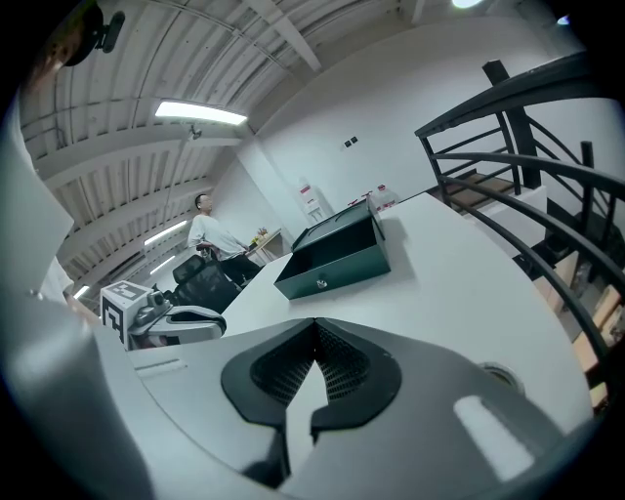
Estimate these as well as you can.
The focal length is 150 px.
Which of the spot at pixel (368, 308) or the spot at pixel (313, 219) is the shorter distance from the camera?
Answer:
the spot at pixel (368, 308)
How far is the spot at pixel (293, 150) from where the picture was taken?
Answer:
8 feet
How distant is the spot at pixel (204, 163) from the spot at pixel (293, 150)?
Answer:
7 feet
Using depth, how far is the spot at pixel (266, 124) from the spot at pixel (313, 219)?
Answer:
7 feet
